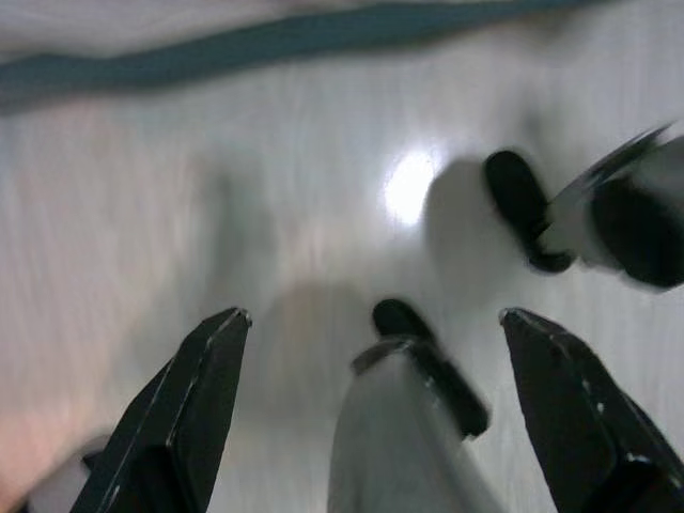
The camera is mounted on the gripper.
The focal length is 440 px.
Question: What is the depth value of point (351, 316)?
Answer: 62.1 cm

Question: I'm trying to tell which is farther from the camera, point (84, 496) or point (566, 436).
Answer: point (566, 436)

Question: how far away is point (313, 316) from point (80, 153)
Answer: 40.6 cm

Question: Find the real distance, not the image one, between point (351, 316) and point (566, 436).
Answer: 54.6 cm

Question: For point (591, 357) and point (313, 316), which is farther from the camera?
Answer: point (313, 316)

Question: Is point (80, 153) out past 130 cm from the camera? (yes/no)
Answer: no

